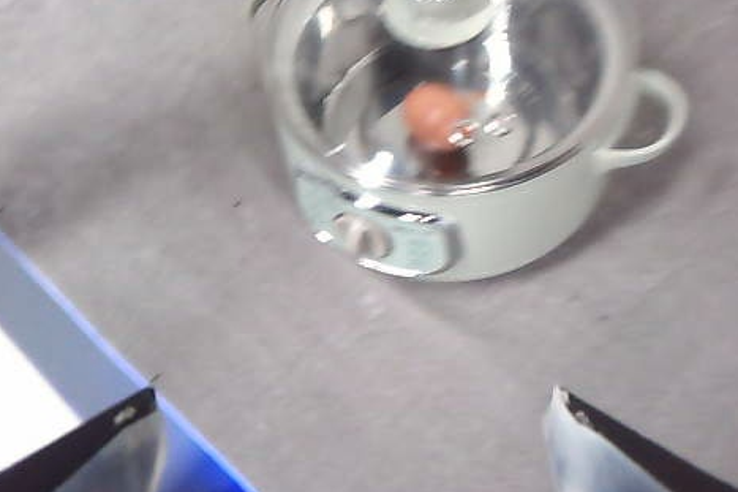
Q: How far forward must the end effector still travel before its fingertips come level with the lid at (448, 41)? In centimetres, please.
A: Roughly 33.2 cm.
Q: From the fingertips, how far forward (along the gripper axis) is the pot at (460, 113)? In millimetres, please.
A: 334 mm more.
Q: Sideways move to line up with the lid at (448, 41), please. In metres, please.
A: Just about 0.056 m right.
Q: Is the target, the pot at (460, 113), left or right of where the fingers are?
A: Right, judging by the image.
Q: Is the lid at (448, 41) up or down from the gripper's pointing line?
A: Go up.
